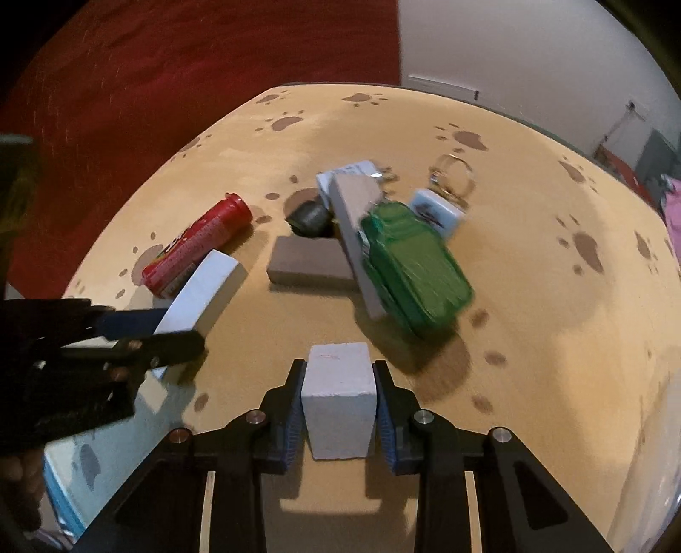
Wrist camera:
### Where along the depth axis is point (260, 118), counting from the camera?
30.8cm

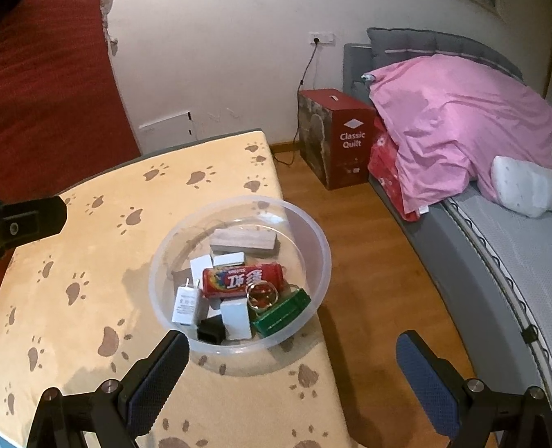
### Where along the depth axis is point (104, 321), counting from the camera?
28.0cm

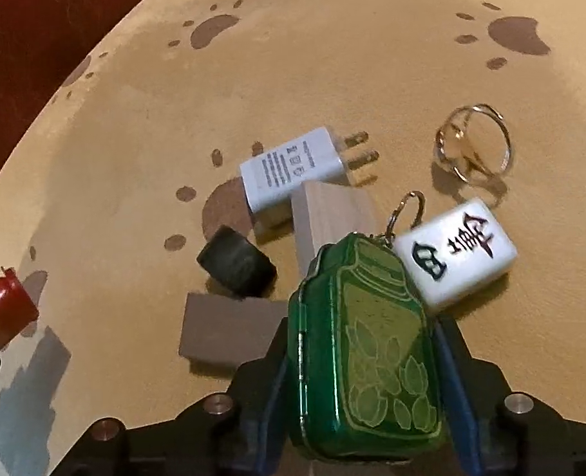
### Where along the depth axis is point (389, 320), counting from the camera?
10.5cm

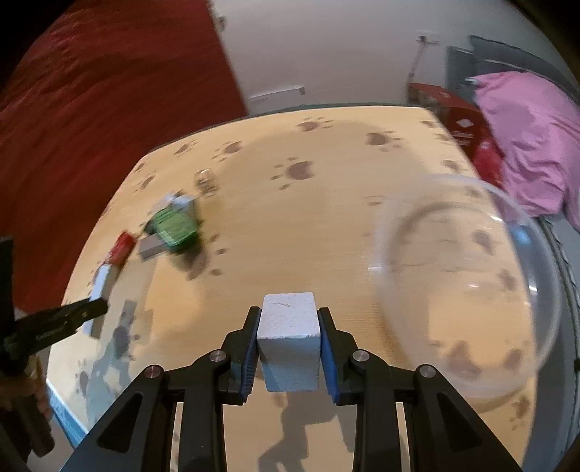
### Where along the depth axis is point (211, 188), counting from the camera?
31.9cm

